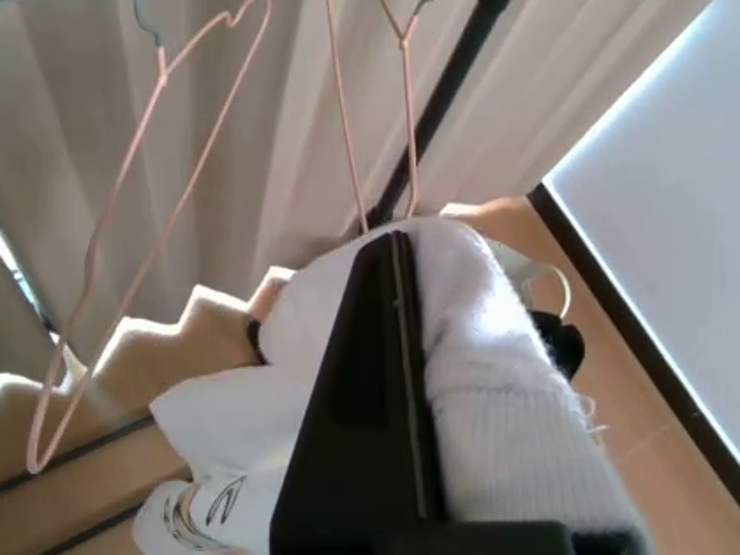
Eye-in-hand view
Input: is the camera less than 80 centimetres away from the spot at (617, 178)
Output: nope
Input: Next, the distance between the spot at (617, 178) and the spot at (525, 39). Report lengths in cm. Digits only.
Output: 71.4
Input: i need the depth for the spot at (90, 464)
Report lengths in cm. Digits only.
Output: 120.9
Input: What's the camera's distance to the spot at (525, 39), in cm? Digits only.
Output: 102.1
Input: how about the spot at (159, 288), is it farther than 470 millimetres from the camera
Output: yep
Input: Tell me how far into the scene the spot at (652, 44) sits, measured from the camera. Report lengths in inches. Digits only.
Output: 50.7
